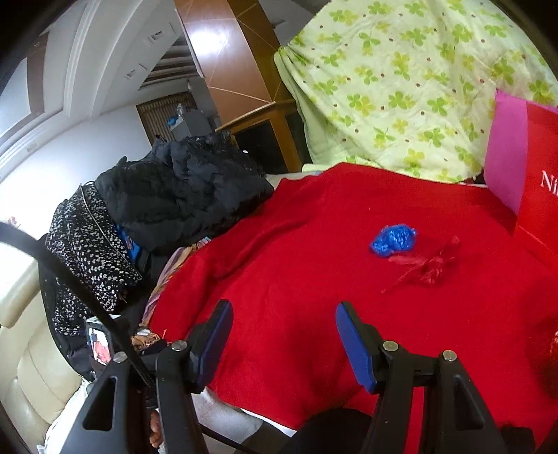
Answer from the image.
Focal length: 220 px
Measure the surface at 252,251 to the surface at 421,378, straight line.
0.595 m
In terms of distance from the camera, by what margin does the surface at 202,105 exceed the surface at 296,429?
3.460 m
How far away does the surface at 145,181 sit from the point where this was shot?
0.663 m
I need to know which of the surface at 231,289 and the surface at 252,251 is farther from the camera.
The surface at 252,251
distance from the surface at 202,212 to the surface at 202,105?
4.464 m
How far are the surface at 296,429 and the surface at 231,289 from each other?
0.378 m
